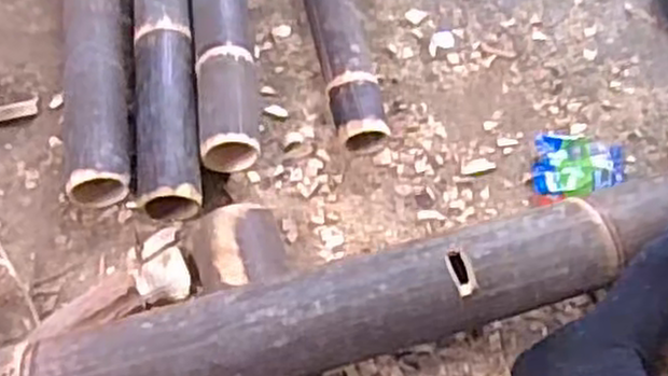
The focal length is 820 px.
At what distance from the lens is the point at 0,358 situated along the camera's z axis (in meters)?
0.626

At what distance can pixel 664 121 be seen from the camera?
2.825 ft

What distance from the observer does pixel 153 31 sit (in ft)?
2.781

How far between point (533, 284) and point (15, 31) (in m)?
0.631

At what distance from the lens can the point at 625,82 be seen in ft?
2.911

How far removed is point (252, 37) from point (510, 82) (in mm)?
293

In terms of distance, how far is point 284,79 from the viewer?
0.903m

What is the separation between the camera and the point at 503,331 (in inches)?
29.62

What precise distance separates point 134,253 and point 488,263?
1.116 feet

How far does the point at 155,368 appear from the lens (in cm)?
61.6

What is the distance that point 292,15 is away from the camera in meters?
0.942

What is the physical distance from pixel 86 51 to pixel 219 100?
14.0 cm

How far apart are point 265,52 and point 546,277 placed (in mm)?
420

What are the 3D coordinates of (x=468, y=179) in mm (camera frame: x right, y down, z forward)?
(140, -9, 839)

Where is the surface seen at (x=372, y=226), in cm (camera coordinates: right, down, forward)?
(4.0, 3.8, 81.2)

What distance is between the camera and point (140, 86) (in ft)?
2.680

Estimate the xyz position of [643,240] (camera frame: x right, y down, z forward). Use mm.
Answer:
(256, 44, 660)

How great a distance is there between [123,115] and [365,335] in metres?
0.343
